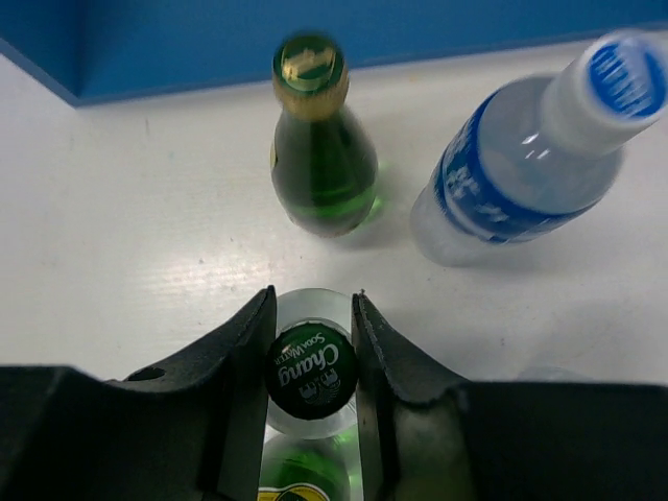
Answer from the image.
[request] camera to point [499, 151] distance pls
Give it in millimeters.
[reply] Its depth is about 157 mm.
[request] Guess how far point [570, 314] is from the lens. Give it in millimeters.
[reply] That's 306 mm.
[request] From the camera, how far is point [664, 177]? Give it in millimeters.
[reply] I'd estimate 318 mm.
